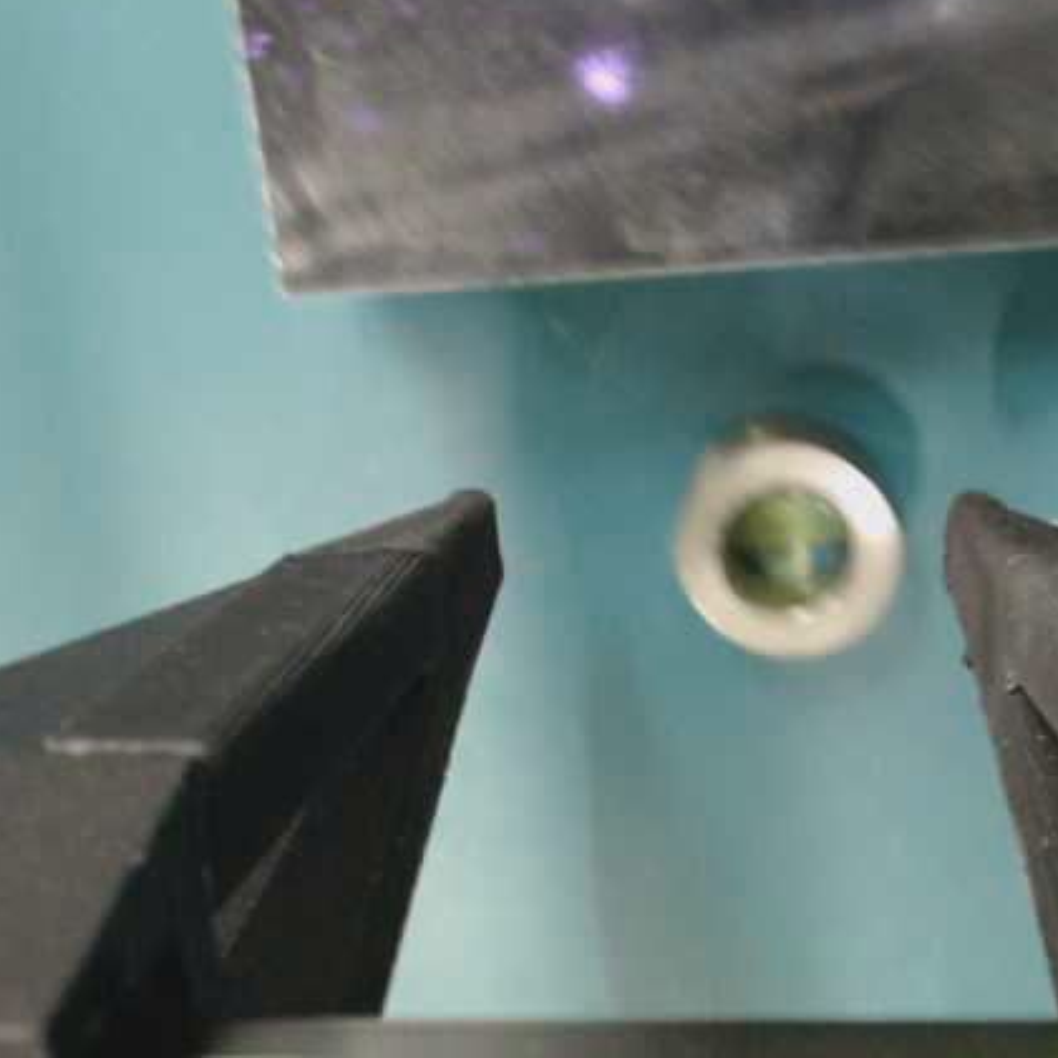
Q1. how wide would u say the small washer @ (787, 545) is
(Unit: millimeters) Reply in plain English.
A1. The small washer @ (787, 545) has a width of 26 millimeters.

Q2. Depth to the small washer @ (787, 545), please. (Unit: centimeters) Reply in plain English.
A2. In camera coordinates, the small washer @ (787, 545) has a depth of 19.1 centimeters.

